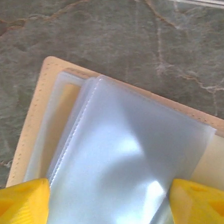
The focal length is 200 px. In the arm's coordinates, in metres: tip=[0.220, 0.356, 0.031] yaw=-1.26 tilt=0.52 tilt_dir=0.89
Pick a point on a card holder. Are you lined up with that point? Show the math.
Card holder: pixel (29, 131)
Where the gripper would land: (112, 185)
Error right in the image ≈ -0.054 m
Error up in the image ≈ 0.024 m
Image right, in the arm's axes = (cos(yaw), sin(yaw)) = (cos(-1.26), sin(-1.26)) = (0.306, -0.952)
Image up, in the arm's axes = (-sin(yaw), cos(yaw)) = (0.952, 0.306)
Move = error right × image right + error up × image up = -0.054 × (0.306, -0.952) + 0.024 × (0.952, 0.306) = (0.006, 0.059) m
Target = tip + move = (0.220, 0.356) + (0.006, 0.059) = (0.226, 0.415) m
Distance to move = √(0.006² + 0.059²) = 0.059 m
Lined up (within 0.02 m)? 0.059 ≥ 0.02, so no
